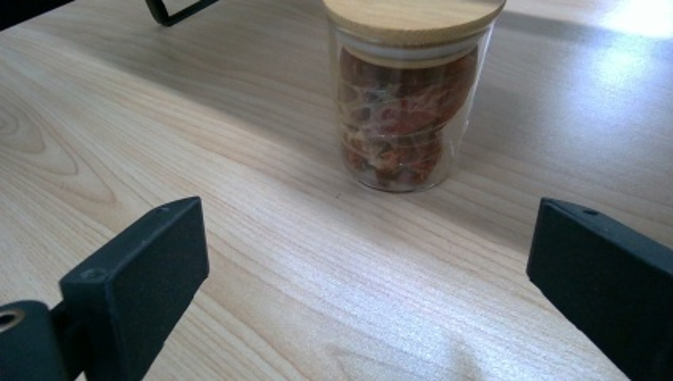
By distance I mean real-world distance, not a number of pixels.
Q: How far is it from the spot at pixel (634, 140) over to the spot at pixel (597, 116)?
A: 2 centimeters
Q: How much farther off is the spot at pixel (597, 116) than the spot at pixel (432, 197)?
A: 3 centimeters
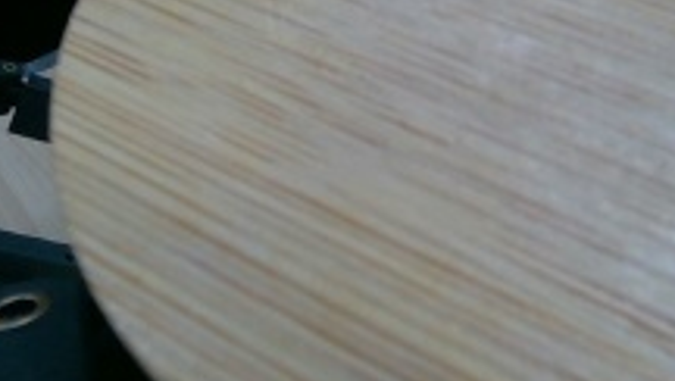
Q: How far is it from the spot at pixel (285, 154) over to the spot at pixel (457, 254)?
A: 2 centimeters
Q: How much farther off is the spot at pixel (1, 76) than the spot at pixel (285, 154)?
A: 21 centimeters
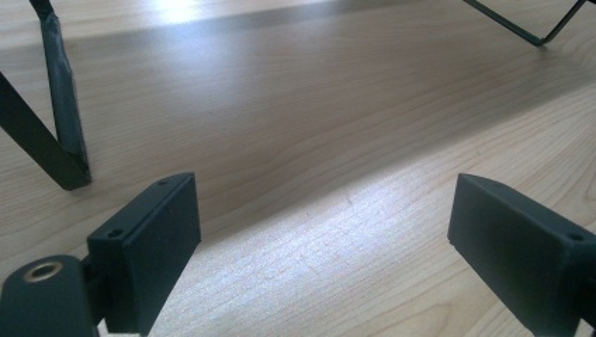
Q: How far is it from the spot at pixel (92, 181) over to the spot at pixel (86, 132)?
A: 4 centimeters
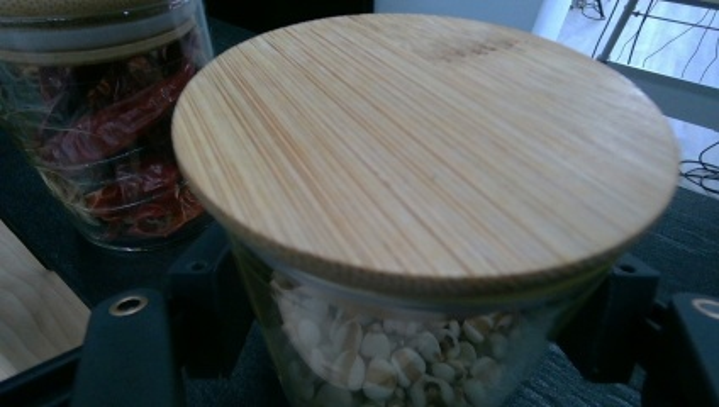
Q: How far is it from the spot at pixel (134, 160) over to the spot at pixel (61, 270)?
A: 5 centimeters
